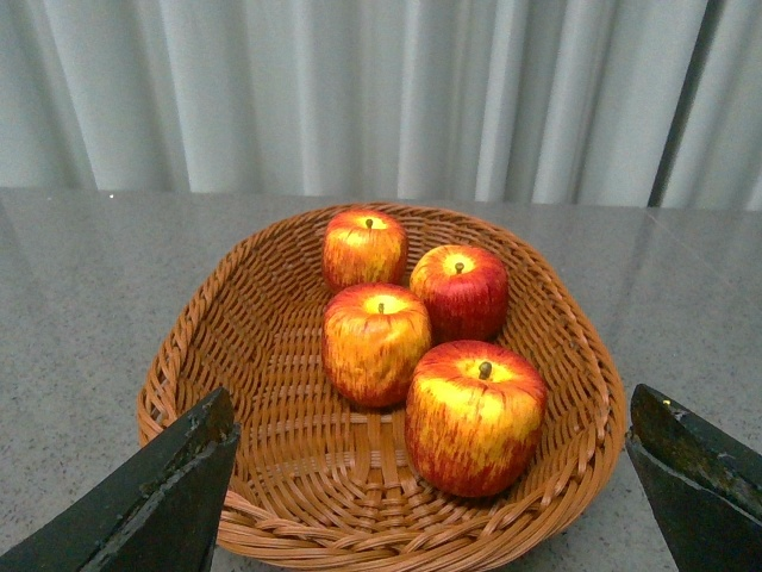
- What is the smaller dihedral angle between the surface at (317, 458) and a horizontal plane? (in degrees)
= 4
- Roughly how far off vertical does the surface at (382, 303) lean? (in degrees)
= 79
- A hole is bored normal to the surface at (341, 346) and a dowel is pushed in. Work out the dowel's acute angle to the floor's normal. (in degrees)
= 73
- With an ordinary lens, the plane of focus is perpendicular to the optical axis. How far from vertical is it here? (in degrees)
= 29
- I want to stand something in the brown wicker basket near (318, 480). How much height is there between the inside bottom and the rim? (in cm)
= 5.5
